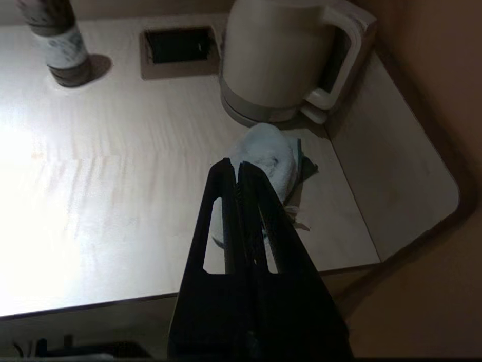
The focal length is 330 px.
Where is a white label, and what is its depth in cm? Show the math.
Location: (64, 49)
Opposite edges: (44, 54), (82, 41)
Size in the image = √((82 − 44)² + (54 − 41)²) = 40 px
Actual size ≈ 5.8 cm
Distance = focal length × actual size / size in the image = 330 × 5.8 / 40 = 47.9 cm
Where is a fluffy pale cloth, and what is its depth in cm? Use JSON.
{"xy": [265, 148], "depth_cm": 39.0}
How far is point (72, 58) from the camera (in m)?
0.491
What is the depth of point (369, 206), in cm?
40.8
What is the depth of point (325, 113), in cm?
44.9
